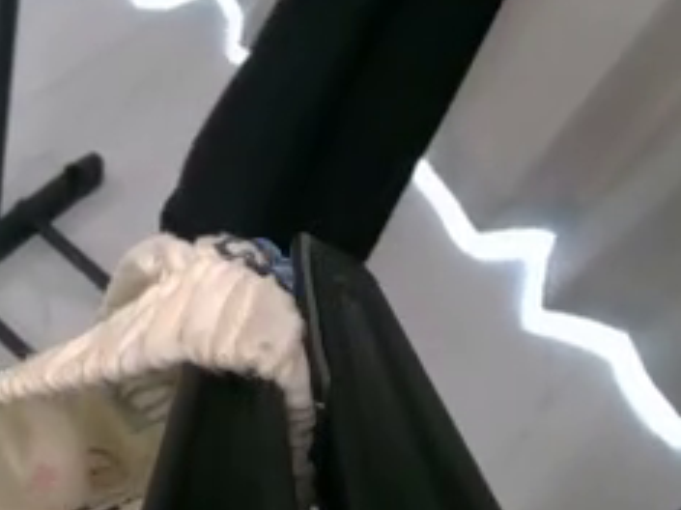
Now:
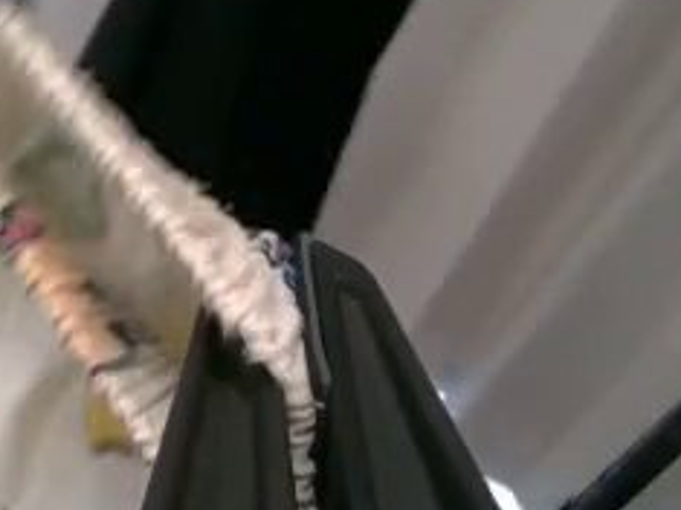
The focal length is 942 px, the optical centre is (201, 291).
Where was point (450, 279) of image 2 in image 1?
[566, 138]
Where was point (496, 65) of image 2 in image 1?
out of view
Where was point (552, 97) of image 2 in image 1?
out of view
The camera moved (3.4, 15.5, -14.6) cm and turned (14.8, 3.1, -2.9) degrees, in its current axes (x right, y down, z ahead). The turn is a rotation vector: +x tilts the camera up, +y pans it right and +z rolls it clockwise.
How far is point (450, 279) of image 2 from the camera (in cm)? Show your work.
Match in image 1: (566, 138)
Lens distortion: small
With the camera's turn undone = (566, 138) rotated by (-14.8, -3.1, 2.9) degrees = (507, 400)
Disparity in y = 400 - 279 = 121 px
Pixels from centre = 400 - 291 = 109 px
Depth = (focal length × move down - pixels from centre × move ahead) / disparity = (942 × 15.5 - 109 × (-14.6)) / 121 = (14601 - (-1591.4)) / 121 = 16192.4 / 121 = 133.8 cm
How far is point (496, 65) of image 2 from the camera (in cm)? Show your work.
Match in image 1: out of view, so can't triangulate
Depth ≈ 116.7 cm
